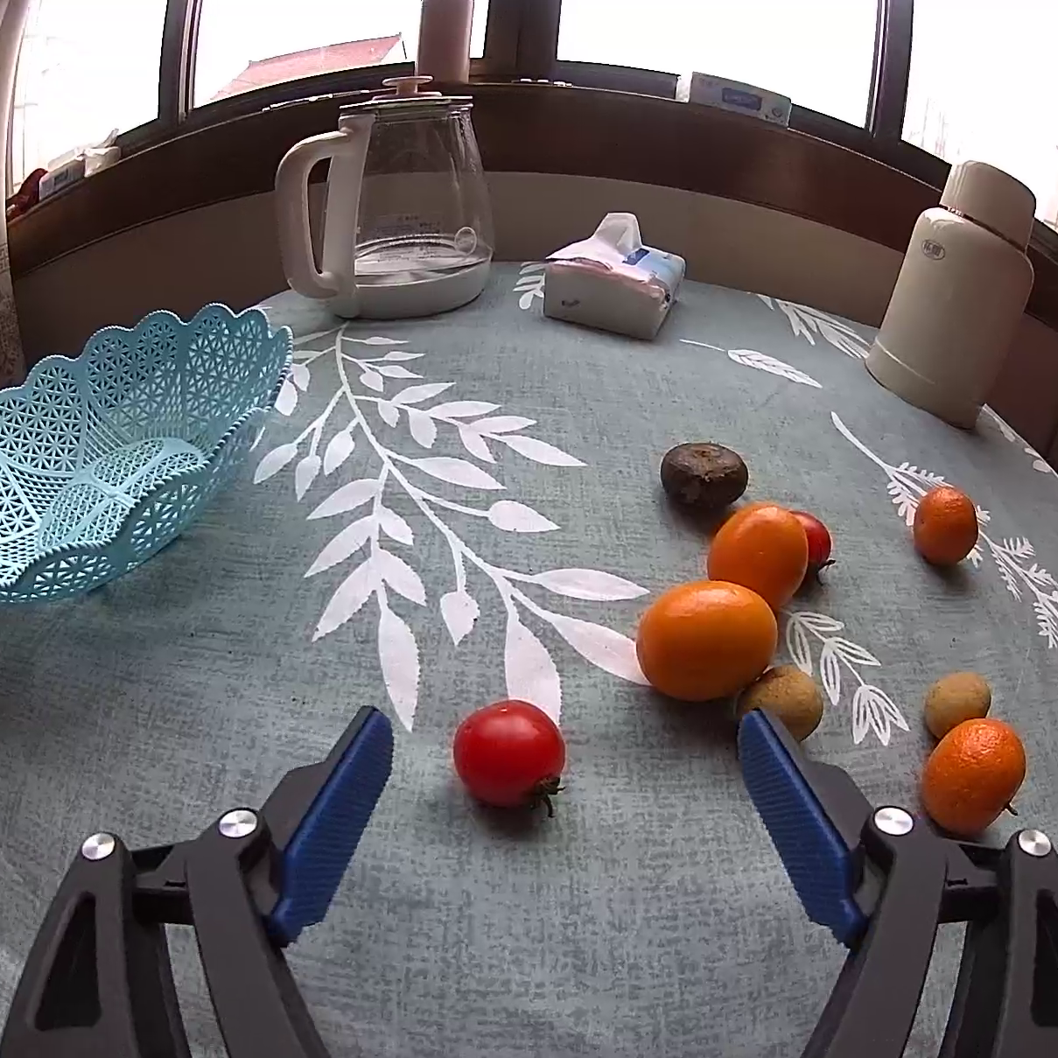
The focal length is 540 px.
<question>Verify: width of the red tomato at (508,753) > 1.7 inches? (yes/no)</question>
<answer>no</answer>
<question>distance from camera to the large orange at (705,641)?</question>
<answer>Roughly 5.9 inches.</answer>
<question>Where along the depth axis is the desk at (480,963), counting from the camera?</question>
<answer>I'd estimate 4.1 inches.</answer>
